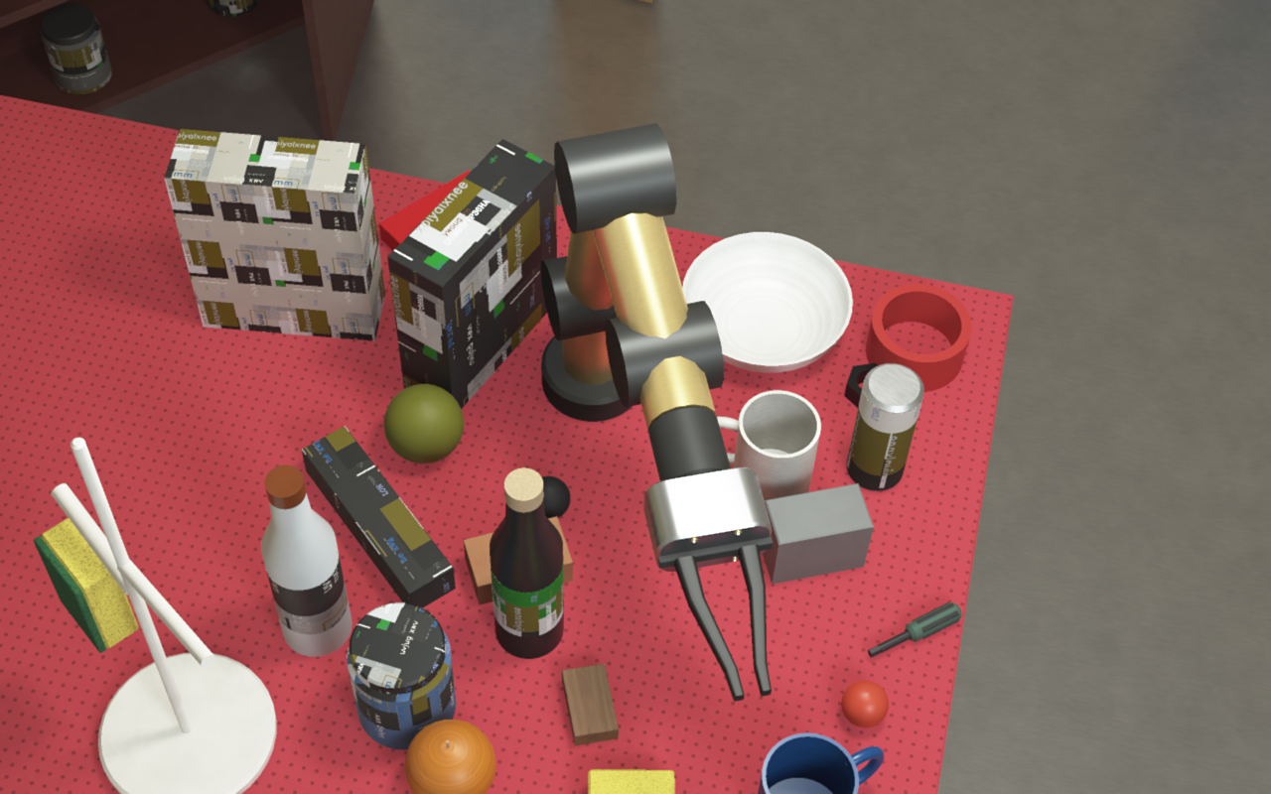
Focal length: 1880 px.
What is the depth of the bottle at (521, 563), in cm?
150.9
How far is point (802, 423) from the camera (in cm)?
169.8
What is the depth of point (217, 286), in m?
1.767
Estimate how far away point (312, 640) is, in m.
1.594
